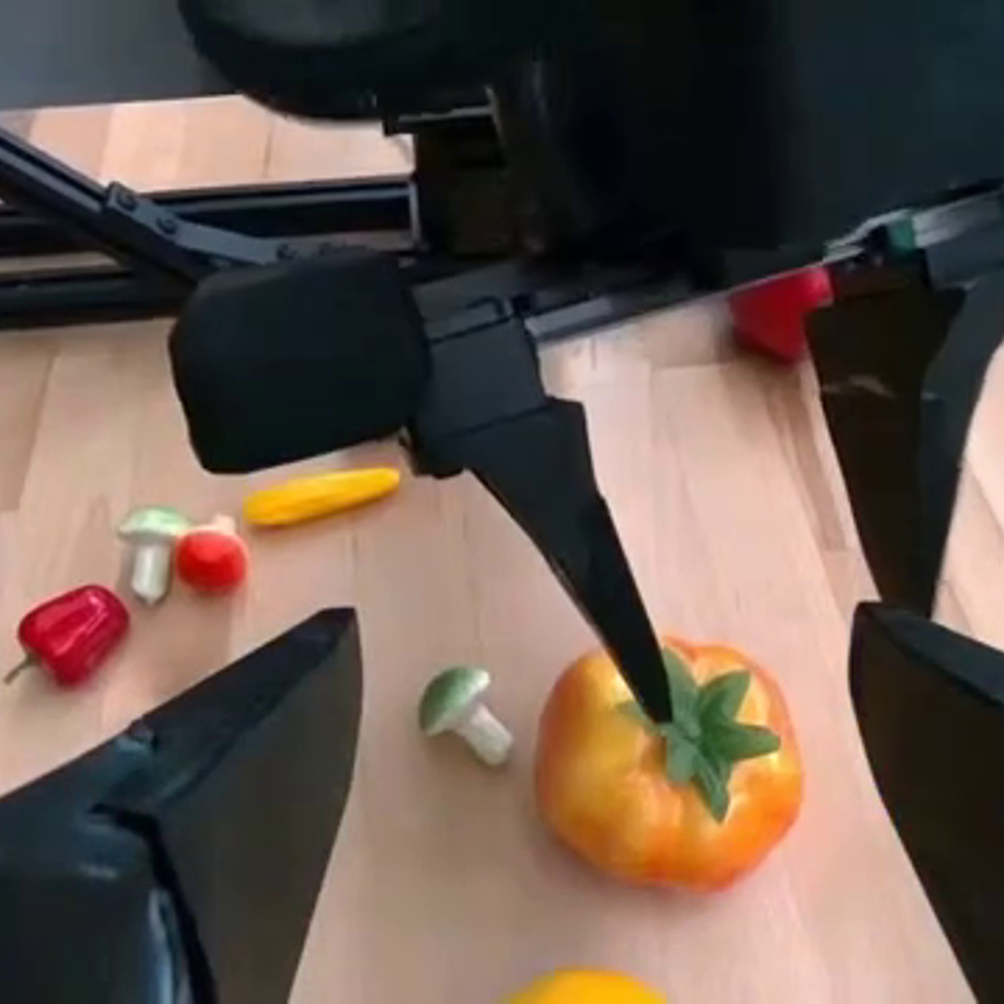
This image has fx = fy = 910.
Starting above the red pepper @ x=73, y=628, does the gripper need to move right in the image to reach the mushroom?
yes
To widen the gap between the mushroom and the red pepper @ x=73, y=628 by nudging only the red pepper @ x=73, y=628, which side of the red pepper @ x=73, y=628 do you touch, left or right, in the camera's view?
right
